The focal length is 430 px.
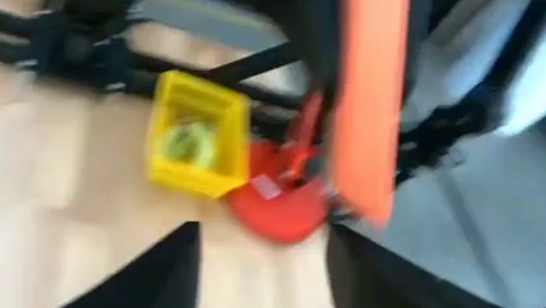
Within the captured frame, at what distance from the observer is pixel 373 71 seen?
0.365ft

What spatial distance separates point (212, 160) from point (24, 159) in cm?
20.9

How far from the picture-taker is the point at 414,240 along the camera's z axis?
215.7cm

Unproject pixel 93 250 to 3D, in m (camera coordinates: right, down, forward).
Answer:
(-0.181, 0.097, 0.405)

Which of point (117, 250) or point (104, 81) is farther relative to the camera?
point (104, 81)

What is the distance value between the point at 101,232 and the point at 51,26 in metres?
0.29

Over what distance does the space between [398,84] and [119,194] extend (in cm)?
40.6

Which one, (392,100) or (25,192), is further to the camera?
(25,192)

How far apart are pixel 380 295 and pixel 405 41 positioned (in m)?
0.07

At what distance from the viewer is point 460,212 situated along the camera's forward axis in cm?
252.0

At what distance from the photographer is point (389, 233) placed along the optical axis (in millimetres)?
2093

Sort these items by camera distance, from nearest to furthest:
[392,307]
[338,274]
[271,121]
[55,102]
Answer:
[392,307] < [338,274] < [55,102] < [271,121]

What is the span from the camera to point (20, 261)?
0.36m

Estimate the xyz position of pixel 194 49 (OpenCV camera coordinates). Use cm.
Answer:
(-13.2, -17.4, 69.9)

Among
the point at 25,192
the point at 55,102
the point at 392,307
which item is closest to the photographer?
the point at 392,307

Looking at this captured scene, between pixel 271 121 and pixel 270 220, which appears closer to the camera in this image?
pixel 270 220

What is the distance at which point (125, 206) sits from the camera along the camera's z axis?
45.5cm

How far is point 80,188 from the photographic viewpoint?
1.445ft

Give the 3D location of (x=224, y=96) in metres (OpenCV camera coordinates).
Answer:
(-0.067, -0.077, 0.571)

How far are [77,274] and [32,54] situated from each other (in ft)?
0.92

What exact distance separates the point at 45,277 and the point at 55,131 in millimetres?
178

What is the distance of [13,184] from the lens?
404 mm

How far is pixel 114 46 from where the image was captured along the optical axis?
0.53 m
